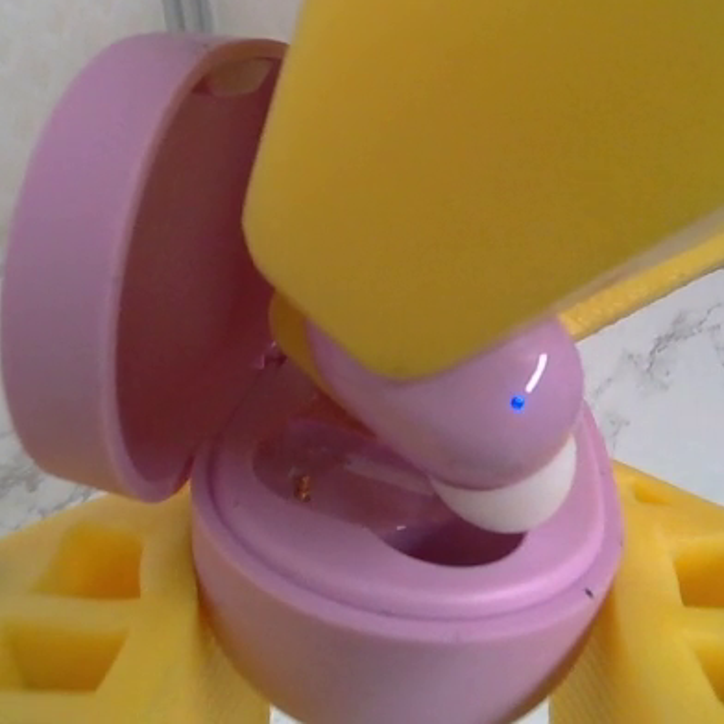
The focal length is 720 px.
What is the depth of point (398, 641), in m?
0.048
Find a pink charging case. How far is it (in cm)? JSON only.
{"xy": [362, 604], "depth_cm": 5.0}
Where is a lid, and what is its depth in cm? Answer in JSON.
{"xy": [178, 95], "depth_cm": 4.8}
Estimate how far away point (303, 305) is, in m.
0.042
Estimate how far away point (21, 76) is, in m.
0.596
